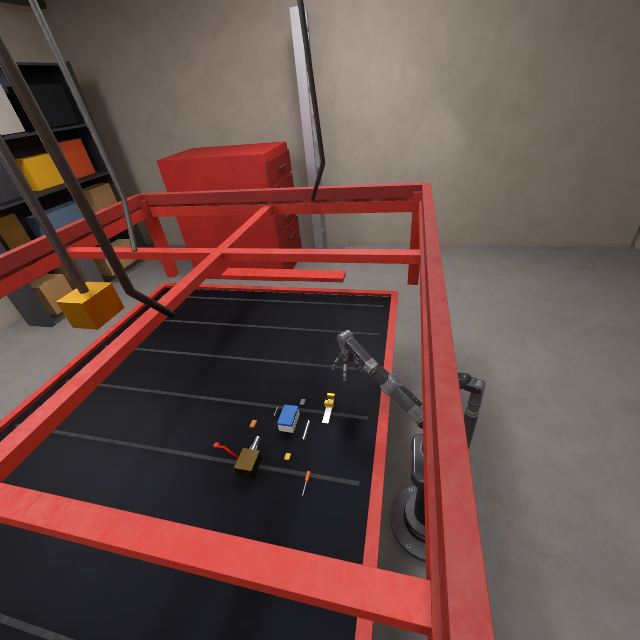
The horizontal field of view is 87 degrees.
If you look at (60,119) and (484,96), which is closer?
(484,96)

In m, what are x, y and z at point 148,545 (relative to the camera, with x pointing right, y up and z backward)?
(-0.424, -0.558, -0.829)

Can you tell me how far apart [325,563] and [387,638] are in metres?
1.664

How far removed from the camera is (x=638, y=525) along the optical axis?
7.141ft

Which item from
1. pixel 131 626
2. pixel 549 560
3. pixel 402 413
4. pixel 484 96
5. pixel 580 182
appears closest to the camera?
pixel 131 626

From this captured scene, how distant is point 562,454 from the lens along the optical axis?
2.609m

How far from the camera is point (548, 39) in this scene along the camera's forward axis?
408.0 cm

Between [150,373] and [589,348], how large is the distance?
4.225 m

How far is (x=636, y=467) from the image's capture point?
2476 mm

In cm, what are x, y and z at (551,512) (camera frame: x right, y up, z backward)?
(158.0, -131.4, -228.5)

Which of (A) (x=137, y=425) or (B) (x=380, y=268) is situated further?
(B) (x=380, y=268)

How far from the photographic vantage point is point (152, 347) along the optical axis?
110.63 inches

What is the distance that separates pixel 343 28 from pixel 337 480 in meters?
5.432

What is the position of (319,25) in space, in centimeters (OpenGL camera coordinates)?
(-0.7, 394.2, -448.3)

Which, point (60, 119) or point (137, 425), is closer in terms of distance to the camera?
point (137, 425)

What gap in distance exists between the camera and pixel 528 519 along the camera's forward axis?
7.427 feet

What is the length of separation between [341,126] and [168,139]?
3.054m

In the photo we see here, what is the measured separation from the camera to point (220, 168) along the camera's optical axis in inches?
176.91

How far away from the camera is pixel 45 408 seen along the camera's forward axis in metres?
1.245

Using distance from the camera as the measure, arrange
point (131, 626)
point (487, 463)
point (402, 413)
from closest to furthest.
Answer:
point (131, 626), point (487, 463), point (402, 413)

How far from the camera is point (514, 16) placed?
13.224 ft

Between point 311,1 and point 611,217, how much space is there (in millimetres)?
5233

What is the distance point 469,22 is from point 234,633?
606.7 cm
